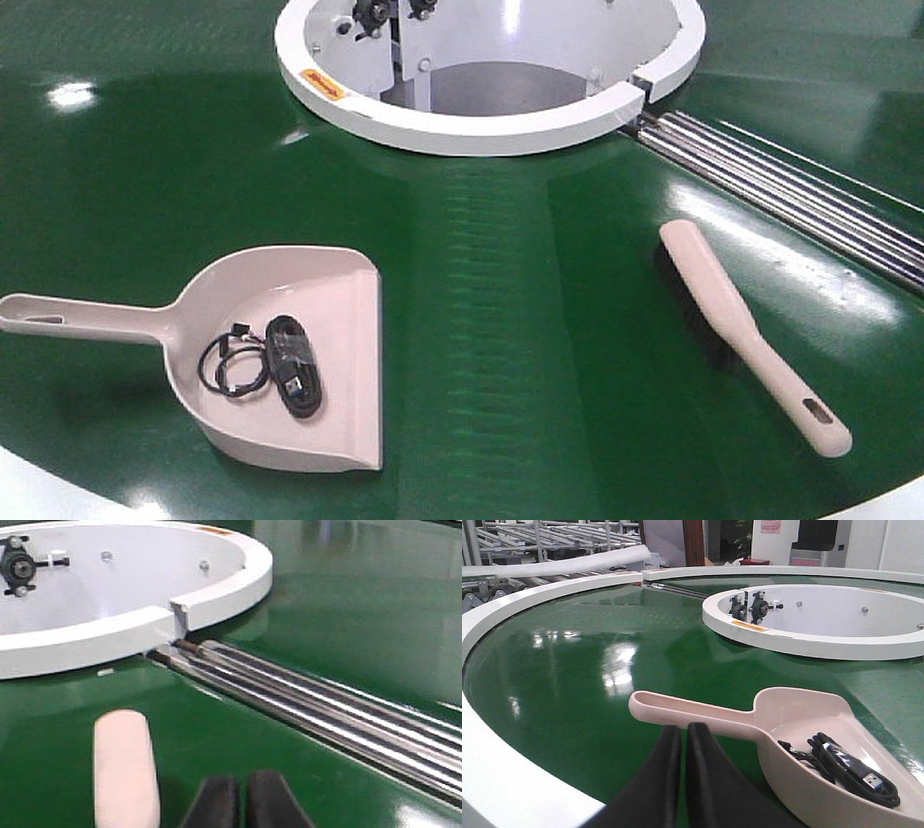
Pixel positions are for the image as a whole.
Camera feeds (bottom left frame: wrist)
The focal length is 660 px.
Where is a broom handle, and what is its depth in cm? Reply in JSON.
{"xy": [127, 797], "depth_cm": 38.7}
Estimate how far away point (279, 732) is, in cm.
56.9
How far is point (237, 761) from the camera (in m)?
0.528
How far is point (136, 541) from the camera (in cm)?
118.0
